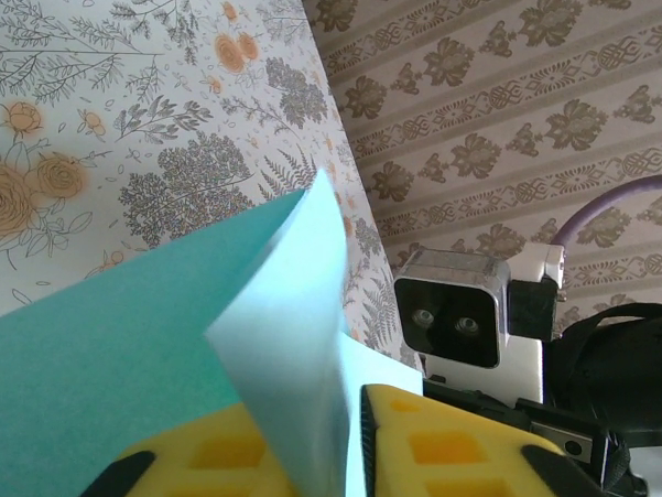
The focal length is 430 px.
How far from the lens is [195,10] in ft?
1.354

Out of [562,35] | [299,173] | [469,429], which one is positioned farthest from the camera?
[562,35]

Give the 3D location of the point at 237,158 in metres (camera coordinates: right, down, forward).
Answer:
(-0.092, -0.089, 0.422)

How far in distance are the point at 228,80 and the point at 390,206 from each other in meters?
0.365

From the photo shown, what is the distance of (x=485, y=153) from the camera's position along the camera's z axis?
0.630 m

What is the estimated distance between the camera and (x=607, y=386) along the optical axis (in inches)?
8.42

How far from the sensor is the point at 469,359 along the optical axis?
0.582 ft

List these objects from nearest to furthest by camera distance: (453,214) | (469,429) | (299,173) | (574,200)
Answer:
(469,429), (299,173), (574,200), (453,214)

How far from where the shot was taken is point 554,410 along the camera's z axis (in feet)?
0.585

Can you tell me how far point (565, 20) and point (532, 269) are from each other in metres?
0.530

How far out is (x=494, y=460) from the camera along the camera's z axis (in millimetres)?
61

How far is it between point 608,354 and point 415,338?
11.1cm

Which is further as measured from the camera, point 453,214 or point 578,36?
point 453,214

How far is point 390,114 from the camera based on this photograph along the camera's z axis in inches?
26.54

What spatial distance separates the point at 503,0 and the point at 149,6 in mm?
450

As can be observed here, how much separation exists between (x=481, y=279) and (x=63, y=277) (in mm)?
242

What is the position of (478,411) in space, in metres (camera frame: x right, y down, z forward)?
(0.060, 0.067, 0.175)

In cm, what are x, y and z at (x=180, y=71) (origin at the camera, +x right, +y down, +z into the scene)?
(-13.5, -15.8, 37.9)

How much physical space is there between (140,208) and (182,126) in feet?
0.304

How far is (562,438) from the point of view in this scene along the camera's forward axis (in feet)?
0.563

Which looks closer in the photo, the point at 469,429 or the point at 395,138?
the point at 469,429

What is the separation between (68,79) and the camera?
0.947 feet

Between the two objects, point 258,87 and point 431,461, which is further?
point 258,87
